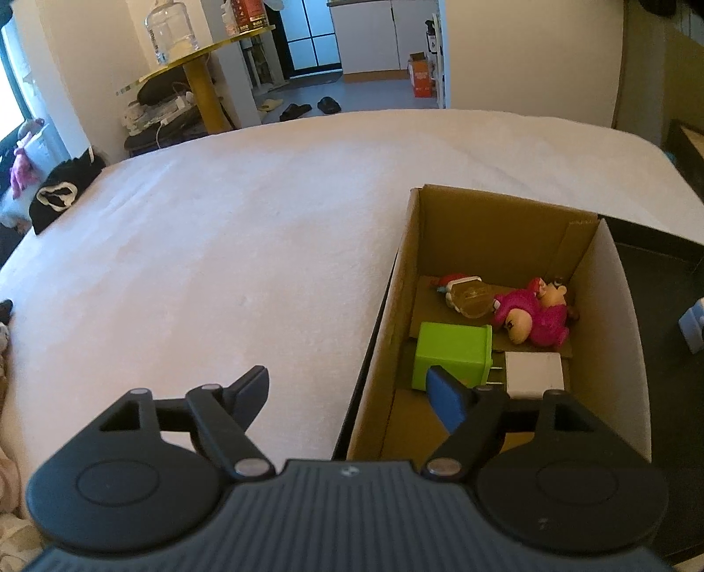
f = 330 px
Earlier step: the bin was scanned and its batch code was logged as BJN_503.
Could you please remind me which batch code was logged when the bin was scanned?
Batch code BJN_503
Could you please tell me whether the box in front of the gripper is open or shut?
The box is open at the top.
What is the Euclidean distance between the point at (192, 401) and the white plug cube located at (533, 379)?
0.210m
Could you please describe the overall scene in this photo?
A black gripper is positioned over a large, pale, cloth-like surface in an indoor room, with an open box holding a few small items on the right. In the background there are a yellow table with a clear jug on it, some footwear on the floor and pale cabinets.
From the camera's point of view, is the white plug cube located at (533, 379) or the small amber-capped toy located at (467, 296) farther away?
The small amber-capped toy
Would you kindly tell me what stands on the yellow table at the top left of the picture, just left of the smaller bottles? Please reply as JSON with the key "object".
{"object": "large clear jug"}
